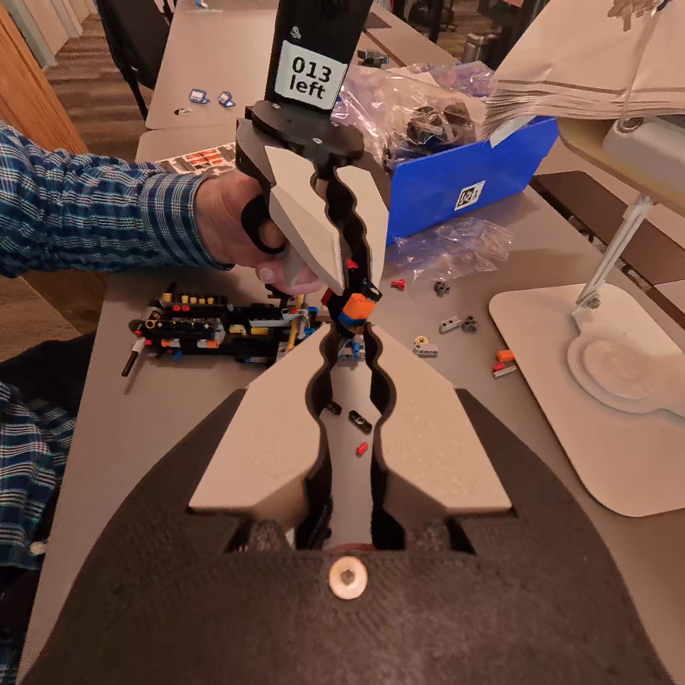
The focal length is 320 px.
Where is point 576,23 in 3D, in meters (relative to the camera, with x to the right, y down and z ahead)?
(0.174, -0.235, 0.243)

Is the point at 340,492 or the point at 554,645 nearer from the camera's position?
the point at 554,645

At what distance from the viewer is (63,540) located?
0.211 m

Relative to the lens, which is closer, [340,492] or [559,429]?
[340,492]

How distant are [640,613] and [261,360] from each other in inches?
12.36

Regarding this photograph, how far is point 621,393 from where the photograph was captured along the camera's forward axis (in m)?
0.267

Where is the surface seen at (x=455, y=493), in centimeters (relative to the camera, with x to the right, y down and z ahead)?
(2.3, 3.1, 6.4)

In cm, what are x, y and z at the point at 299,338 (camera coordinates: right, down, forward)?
(-3.7, -0.3, 27.7)

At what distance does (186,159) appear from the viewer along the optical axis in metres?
0.522

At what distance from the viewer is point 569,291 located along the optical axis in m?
0.353

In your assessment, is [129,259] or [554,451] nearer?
[554,451]

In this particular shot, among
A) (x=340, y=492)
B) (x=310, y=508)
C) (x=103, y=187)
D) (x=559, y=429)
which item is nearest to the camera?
(x=310, y=508)

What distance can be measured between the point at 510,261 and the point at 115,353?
437 mm

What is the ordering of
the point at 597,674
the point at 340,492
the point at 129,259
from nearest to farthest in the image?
the point at 597,674 → the point at 340,492 → the point at 129,259

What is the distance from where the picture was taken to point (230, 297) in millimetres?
346

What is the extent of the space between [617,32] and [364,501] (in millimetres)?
358

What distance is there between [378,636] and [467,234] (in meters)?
0.420

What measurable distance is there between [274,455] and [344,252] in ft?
0.324

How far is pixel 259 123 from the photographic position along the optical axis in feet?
0.627

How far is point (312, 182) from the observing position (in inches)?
6.70

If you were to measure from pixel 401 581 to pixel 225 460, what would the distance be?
1.75 inches

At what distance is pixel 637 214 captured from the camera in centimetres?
22.4

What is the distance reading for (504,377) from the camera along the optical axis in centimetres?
29.0
